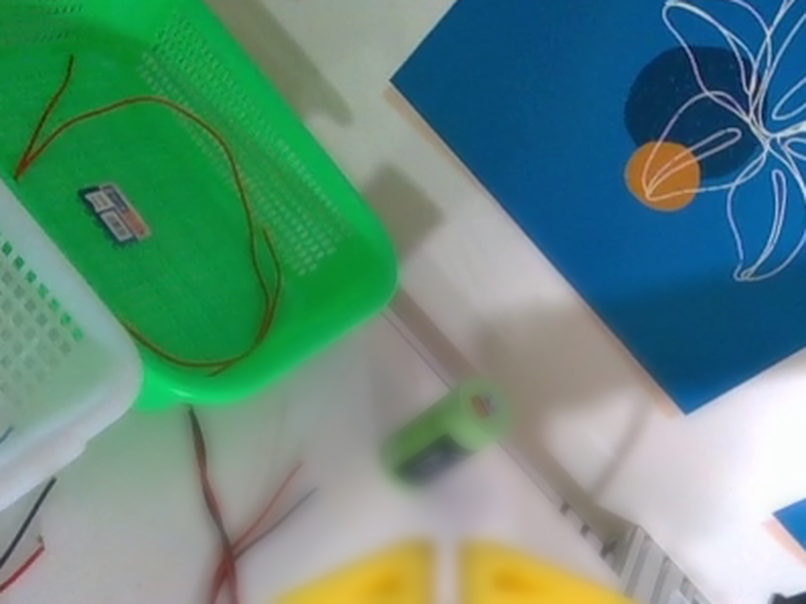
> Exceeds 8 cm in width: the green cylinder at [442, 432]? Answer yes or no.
No
